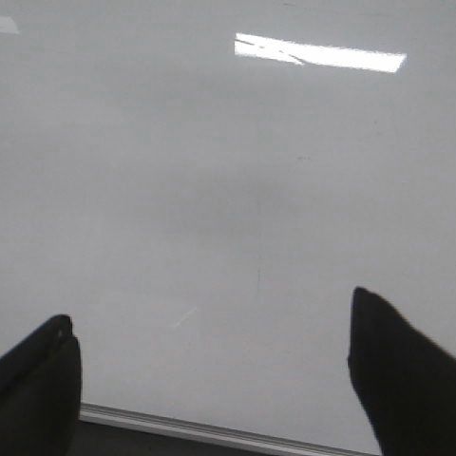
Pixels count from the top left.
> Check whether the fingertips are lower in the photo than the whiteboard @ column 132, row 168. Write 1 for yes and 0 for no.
1
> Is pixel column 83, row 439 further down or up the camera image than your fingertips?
down
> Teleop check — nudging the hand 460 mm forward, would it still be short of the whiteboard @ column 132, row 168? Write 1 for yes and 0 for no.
0
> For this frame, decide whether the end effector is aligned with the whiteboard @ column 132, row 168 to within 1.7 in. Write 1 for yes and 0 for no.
0
